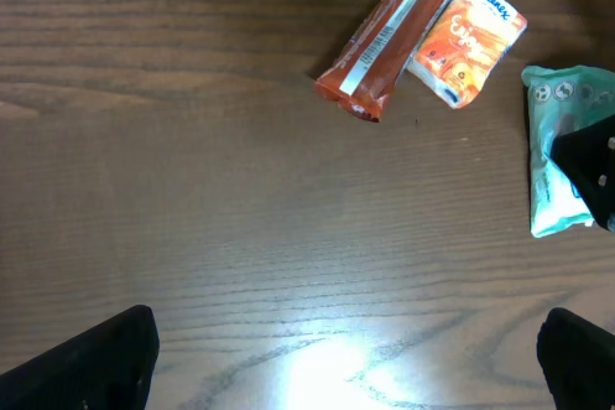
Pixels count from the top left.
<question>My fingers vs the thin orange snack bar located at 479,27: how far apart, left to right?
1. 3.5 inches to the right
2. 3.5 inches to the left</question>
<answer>1. 3.5 inches to the right</answer>
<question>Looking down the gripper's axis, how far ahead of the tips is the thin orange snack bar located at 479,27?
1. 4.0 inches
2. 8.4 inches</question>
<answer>2. 8.4 inches</answer>
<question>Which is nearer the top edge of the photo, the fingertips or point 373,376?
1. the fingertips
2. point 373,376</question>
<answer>1. the fingertips</answer>
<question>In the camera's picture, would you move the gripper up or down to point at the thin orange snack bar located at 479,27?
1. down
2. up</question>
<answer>2. up</answer>
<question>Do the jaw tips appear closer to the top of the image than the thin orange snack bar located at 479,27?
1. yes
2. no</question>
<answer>2. no</answer>
